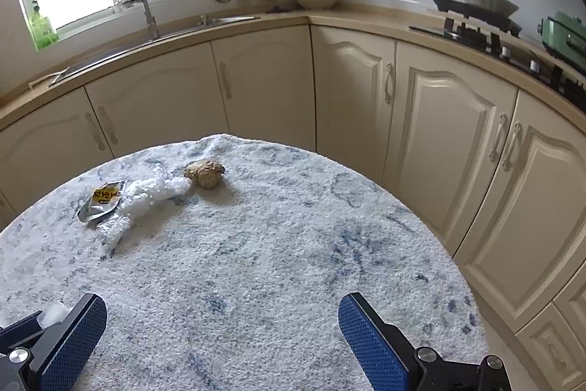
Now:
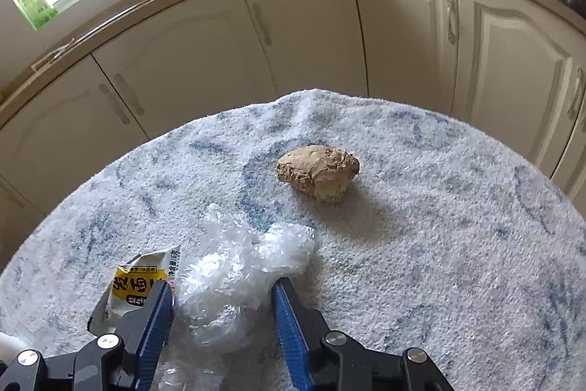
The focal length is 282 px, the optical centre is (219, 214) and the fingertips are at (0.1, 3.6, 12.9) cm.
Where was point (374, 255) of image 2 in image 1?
[223, 210]
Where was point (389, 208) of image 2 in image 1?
[238, 191]
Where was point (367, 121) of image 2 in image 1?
[245, 152]
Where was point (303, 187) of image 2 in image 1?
[193, 179]
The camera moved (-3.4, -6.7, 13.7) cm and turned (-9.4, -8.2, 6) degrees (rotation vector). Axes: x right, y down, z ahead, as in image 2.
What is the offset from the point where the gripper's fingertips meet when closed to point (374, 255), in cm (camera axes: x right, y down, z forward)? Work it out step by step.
Same point in image 1: (223, 210)
Lens distortion: too large to triangulate
Depth by eye ≈ 11.5 cm
Right of the camera ≈ 7.1 cm
Down from the camera ≈ 1.9 cm
Offset = (right, down, depth) − fingertips = (7.1, 1.9, 11.5) − (0.1, 3.6, 12.9) = (7.0, -1.7, -1.4) cm
Between the fingers? no
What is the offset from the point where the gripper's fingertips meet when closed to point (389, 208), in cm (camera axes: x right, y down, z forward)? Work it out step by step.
Same point in image 1: (238, 191)
Lens distortion: too large to triangulate
Depth by eye ≈ 12.5 cm
Right of the camera ≈ 8.7 cm
Down from the camera ≈ -0.3 cm
Offset = (right, down, depth) − fingertips = (8.7, -0.3, 12.5) − (0.1, 3.6, 12.9) = (8.6, -3.9, -0.4) cm
Between the fingers? no
